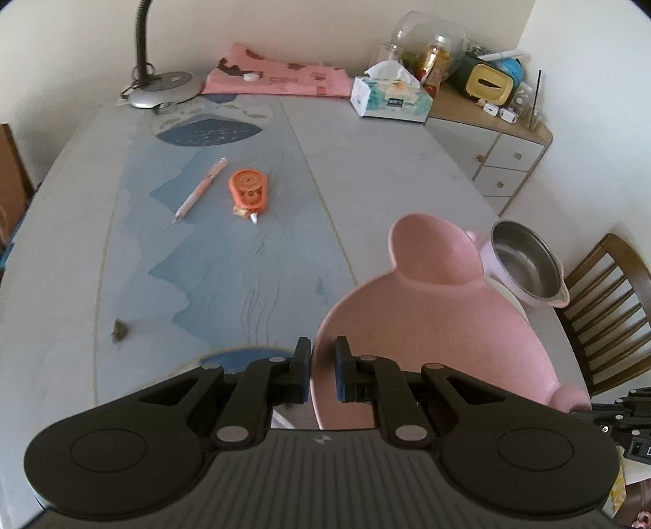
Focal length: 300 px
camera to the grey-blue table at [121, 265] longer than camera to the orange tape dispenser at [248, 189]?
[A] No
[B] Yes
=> A
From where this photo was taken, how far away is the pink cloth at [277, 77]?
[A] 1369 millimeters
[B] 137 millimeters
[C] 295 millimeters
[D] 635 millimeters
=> D
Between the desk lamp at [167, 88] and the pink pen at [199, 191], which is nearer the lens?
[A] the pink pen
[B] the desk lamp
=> A
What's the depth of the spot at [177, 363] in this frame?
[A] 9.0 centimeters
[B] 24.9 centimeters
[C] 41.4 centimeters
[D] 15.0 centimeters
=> B
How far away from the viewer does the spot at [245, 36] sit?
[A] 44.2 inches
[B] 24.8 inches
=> B
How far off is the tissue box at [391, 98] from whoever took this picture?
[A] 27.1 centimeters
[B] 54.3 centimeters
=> B
